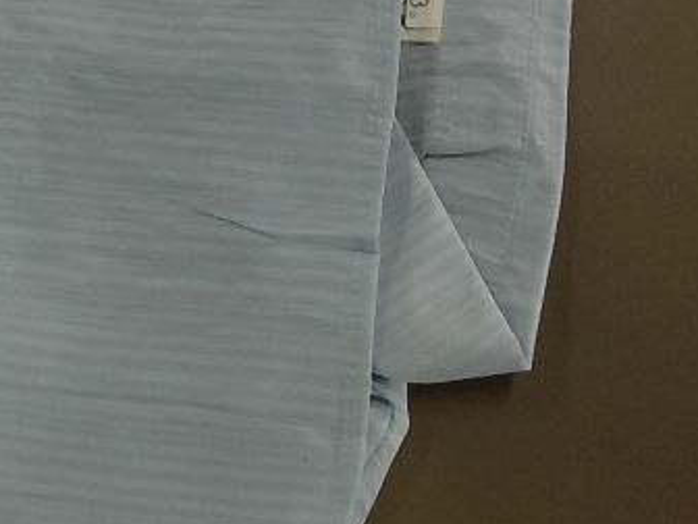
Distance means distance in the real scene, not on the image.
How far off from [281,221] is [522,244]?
7.5cm

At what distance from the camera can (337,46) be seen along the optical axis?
0.30m

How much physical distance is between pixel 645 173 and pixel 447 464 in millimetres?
110

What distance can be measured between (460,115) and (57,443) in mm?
164

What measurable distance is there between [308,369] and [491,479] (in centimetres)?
6.5

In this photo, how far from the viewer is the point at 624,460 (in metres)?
0.31

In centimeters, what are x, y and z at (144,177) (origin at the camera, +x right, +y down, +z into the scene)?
(-6.6, -2.7, 30.4)

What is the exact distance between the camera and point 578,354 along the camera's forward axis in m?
0.31

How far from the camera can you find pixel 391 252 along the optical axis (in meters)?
0.31

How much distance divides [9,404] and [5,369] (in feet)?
0.04

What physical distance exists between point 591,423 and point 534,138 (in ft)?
0.29

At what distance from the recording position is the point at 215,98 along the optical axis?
0.30 meters

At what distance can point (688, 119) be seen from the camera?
31.2 cm

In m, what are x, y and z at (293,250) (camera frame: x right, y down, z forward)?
(-0.017, -0.004, 0.304)

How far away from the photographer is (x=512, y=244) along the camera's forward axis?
30.7 cm

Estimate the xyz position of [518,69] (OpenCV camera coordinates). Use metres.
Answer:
(0.054, -0.061, 0.307)

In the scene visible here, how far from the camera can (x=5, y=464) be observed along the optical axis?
30.0 centimetres

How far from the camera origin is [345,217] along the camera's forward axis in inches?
12.01
